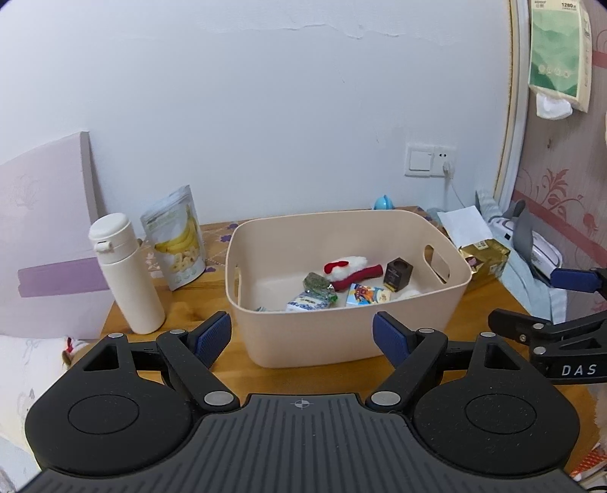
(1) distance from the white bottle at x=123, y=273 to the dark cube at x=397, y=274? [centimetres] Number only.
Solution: 39.9
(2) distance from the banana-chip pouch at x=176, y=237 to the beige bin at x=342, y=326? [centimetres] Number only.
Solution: 31.7
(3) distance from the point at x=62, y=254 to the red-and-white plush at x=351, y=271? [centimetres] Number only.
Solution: 67.4
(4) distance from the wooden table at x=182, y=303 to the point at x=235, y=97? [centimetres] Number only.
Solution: 43.0
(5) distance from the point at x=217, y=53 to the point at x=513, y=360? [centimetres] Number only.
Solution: 65.0
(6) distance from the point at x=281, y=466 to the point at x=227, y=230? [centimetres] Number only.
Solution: 62.9
